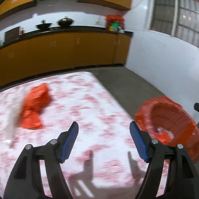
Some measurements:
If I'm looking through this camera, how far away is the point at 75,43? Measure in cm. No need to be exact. 130 centimeters
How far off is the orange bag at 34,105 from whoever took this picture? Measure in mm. 199 millimeters
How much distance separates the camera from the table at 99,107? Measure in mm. 267 millimeters
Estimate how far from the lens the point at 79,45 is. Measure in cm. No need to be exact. 135 centimeters
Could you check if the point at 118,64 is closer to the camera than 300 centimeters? yes
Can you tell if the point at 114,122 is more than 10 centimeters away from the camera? yes
